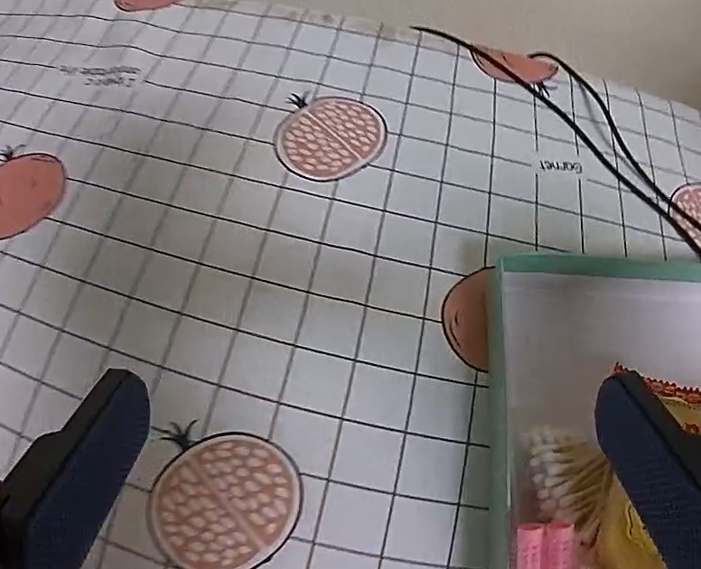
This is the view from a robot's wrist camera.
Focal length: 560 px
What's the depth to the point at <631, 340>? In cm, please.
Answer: Around 25.8 centimeters
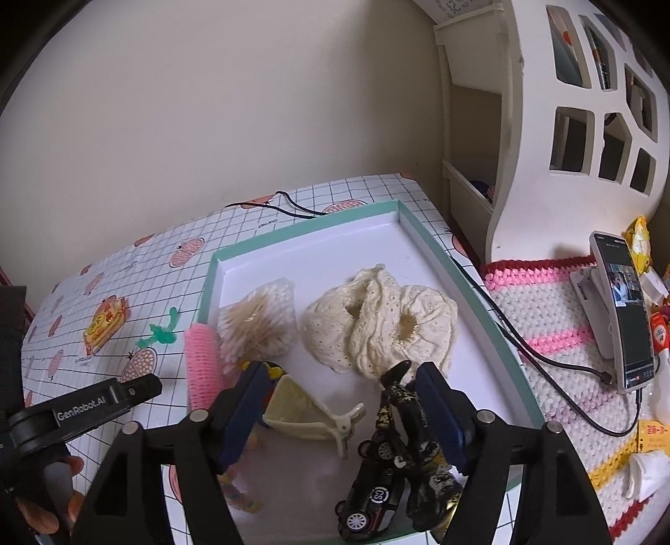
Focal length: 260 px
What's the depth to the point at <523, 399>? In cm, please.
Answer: Around 12.5 centimeters
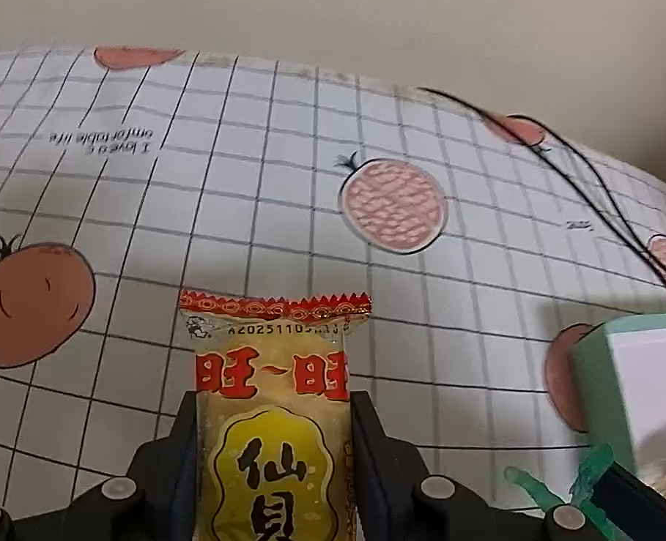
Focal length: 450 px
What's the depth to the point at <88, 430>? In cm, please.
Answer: Around 14.4 centimeters
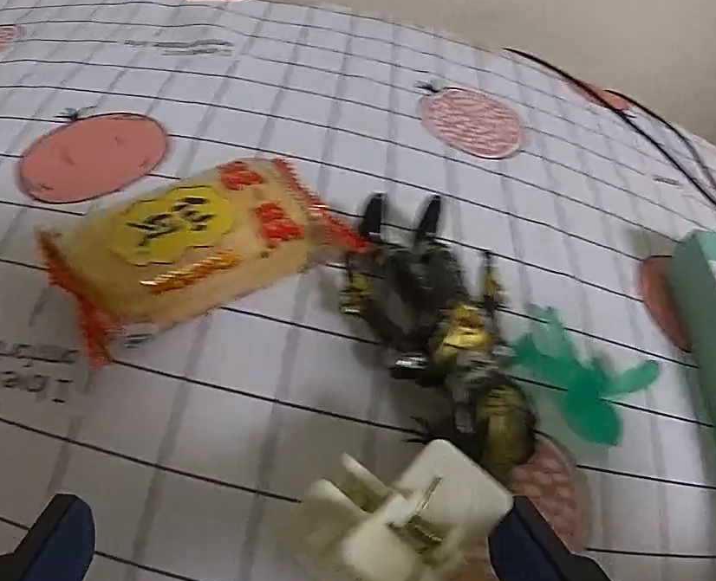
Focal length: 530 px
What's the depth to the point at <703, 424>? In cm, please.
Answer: Around 18.6 centimeters
